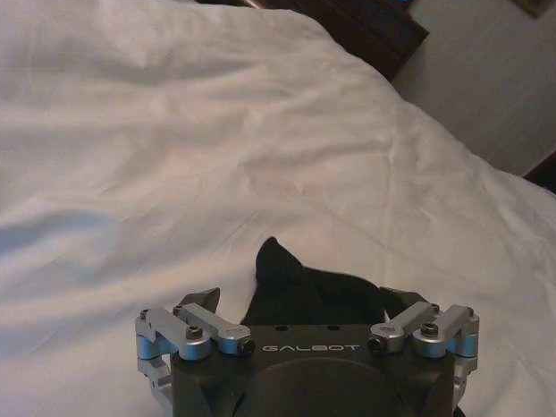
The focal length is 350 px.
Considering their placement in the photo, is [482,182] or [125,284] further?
[482,182]

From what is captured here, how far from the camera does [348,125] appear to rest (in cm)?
63.8

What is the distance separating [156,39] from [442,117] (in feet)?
10.331

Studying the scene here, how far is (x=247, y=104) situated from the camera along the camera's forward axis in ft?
1.567

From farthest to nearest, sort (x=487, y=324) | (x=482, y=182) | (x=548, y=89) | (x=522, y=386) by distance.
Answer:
1. (x=548, y=89)
2. (x=482, y=182)
3. (x=487, y=324)
4. (x=522, y=386)

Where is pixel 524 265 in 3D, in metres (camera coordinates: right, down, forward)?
(0.455, 0.105, 0.640)

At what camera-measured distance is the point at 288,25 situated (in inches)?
40.83

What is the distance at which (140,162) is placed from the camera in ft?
0.915

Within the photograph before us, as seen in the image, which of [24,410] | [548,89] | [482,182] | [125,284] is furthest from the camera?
[548,89]

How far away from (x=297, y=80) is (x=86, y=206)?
1.757 feet

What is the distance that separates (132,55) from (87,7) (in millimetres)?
68

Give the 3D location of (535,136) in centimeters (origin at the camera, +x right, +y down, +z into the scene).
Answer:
(218.9, -61.1, 295.8)

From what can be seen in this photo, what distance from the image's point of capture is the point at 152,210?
24.0 cm

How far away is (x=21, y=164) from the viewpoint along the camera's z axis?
0.706 feet

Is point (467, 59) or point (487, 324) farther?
point (467, 59)

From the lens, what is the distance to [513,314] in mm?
473

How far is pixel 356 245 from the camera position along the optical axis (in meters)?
0.350

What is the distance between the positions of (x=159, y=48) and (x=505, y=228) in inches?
29.41

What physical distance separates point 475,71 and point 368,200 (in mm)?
3051

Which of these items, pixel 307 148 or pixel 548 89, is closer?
pixel 307 148

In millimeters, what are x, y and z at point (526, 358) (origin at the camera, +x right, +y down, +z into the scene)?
(297, 179, 411)

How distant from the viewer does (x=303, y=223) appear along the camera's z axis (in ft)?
1.075

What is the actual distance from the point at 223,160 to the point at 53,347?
0.211 meters
